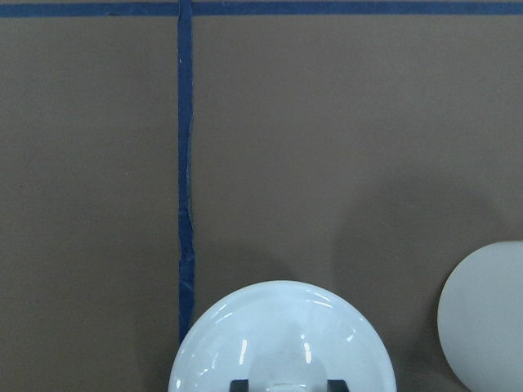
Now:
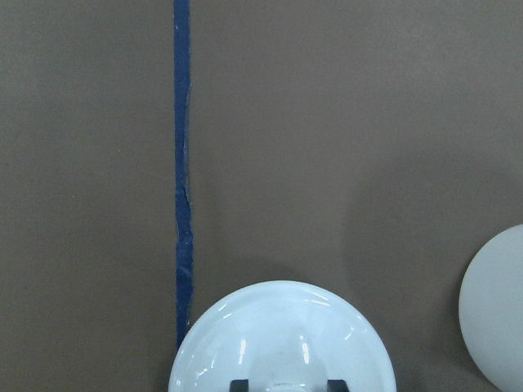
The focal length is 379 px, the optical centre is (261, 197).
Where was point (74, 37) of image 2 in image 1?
[85, 68]
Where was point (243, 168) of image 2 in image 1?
[241, 191]
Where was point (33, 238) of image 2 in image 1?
[45, 256]
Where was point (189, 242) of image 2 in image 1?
[192, 259]
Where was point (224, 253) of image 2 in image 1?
[223, 269]
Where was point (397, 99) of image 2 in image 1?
[382, 128]
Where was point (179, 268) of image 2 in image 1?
[182, 283]
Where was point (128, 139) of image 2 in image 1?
[135, 163]
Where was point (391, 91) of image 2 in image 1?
[376, 121]
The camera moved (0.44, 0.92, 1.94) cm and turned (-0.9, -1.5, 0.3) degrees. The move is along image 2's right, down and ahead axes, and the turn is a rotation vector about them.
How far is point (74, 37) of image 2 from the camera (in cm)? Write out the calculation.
Same point in image 1: (85, 68)
Lens distortion: small
With the camera's turn undone = (85, 68) rotated by (0.9, 1.5, -0.3) degrees = (95, 64)
Disparity in y = 64 − 37 = 27 px
Pixels from centre = 64 − 197 = -133 px
Depth = (focal length × move down − pixels from centre × move ahead) / disparity = (379 × 0.92 − (-133) × 1.94) / 27 = (348.68 − (-258.02)) / 27 = 606.7 / 27 = 22.5 cm
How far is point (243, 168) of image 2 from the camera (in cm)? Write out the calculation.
Same point in image 1: (241, 191)
Lens distortion: small
With the camera's turn undone = (241, 191) rotated by (0.9, 1.5, -0.3) degrees = (251, 185)
Disparity in y = 185 − 168 = 17 px
Pixels from centre = 185 − 197 = -12 px
Depth = (focal length × move down − pixels from centre × move ahead) / disparity = (379 × 0.92 − (-12) × 1.94) / 17 = (348.68 − (-23.28)) / 17 = 371.96 / 17 = 21.9 cm
